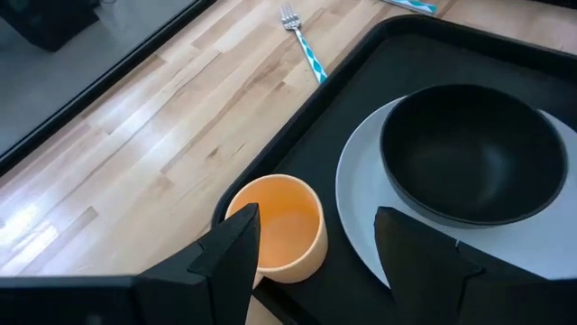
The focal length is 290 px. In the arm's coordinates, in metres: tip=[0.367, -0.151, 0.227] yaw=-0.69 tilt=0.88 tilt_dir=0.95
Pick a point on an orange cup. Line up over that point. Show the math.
Orange cup: pixel (281, 225)
Going straight down, the gripper lands at: (321, 293)
Gap right in the image ≈ -0.041 m
Gap up in the image ≈ 0.072 m
Image right, in the arm's axes = (cos(yaw), sin(yaw)) = (cos(-0.69), sin(-0.69)) = (0.771, -0.637)
Image up, in the arm's axes = (-sin(yaw), cos(yaw)) = (0.637, 0.771)
Move = gap right × image right + gap up × image up = -0.041 × (0.771, -0.637) + 0.072 × (0.637, 0.771) = (0.014, 0.082) m
Goal = tip + move = (0.367, -0.151) + (0.014, 0.082) = (0.381, -0.069) m
Length of the move = √(0.014² + 0.082²) = 0.083 m
Lined up to begin with (within 0.02 m)? 0.083 ≥ 0.02, so no
